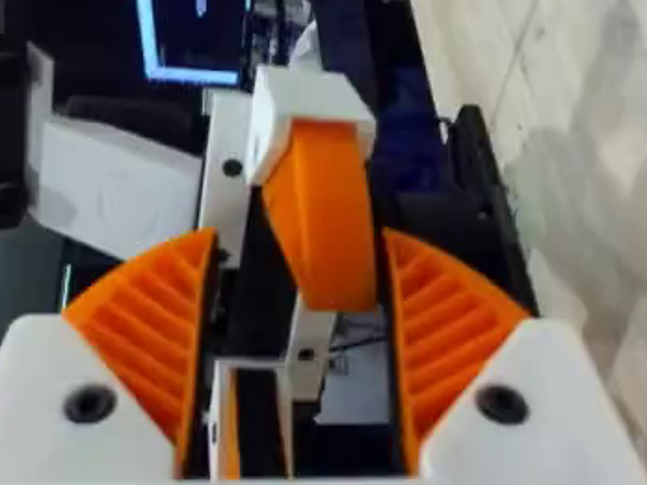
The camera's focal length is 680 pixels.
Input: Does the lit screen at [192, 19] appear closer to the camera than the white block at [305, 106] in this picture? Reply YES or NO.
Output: NO
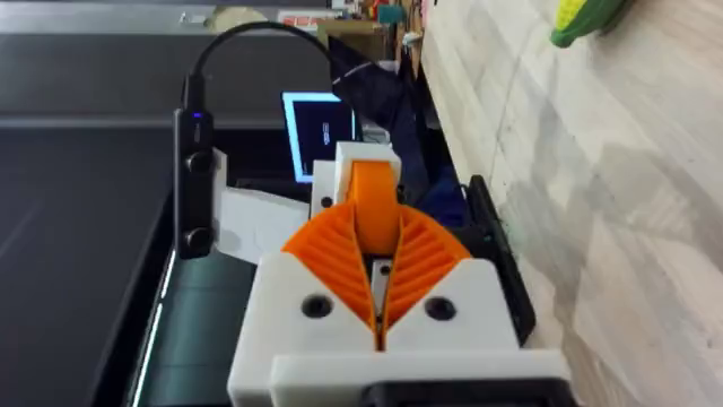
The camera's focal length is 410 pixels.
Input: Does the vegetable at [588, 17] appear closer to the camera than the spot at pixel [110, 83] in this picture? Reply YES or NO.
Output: YES
